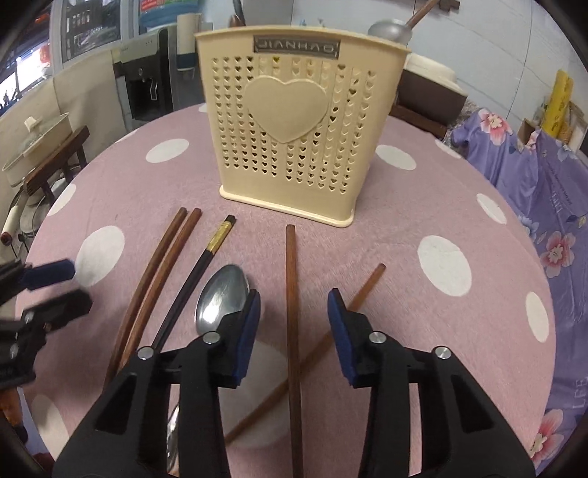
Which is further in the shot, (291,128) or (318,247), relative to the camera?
(318,247)

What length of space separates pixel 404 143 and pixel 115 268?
1.484 ft

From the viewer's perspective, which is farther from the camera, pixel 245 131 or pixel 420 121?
pixel 420 121

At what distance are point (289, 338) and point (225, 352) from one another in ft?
0.221

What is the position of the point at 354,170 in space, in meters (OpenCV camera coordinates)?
(0.044, -0.050, 0.157)

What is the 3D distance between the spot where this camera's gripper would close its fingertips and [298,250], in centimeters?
5.8

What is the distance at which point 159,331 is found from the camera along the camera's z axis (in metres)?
0.125

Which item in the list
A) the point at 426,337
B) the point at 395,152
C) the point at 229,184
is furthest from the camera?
the point at 395,152

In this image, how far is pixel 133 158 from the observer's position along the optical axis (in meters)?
0.266

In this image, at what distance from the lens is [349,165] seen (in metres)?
0.155

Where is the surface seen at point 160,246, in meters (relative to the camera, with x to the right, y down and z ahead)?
(-0.113, 0.007, 0.168)

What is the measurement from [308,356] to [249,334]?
5.3cm

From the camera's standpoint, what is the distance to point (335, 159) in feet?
0.508

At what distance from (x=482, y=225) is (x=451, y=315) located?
0.560 feet

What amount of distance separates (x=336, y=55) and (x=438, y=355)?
154mm

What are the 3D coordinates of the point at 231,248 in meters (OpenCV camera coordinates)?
(-0.050, 0.009, 0.177)

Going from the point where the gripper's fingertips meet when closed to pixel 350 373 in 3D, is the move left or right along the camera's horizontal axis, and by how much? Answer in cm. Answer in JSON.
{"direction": "right", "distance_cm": 2.0}

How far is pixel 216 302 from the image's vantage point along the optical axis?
0.126m

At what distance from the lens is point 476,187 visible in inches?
11.45

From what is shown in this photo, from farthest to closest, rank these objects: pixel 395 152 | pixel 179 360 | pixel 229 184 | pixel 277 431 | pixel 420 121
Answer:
1. pixel 420 121
2. pixel 395 152
3. pixel 229 184
4. pixel 277 431
5. pixel 179 360

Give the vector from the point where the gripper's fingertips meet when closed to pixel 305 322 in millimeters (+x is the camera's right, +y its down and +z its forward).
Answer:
(7, 20, 14)

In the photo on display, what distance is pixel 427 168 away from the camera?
301 millimetres

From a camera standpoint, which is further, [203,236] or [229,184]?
[229,184]

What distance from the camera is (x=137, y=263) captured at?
0.519ft

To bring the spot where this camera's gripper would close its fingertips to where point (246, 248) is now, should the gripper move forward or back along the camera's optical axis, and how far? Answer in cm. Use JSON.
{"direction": "forward", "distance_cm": 4.9}

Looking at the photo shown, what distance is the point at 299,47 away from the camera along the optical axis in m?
0.097

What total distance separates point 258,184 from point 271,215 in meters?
0.031
